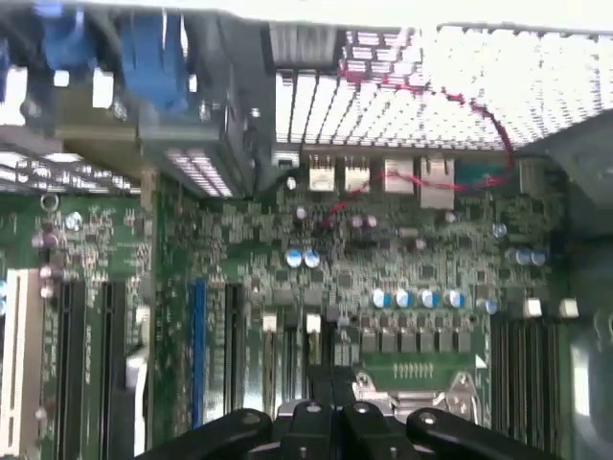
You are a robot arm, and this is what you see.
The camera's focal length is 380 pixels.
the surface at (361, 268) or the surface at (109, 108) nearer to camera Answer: the surface at (109, 108)
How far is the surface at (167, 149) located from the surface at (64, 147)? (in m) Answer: 0.026 m
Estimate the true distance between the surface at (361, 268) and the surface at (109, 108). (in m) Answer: 0.146 m
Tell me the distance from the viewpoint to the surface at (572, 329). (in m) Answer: 0.212 m
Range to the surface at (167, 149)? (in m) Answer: 0.103 m
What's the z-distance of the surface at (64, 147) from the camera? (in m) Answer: 0.099 m
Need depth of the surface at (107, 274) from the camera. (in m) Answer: 0.196 m
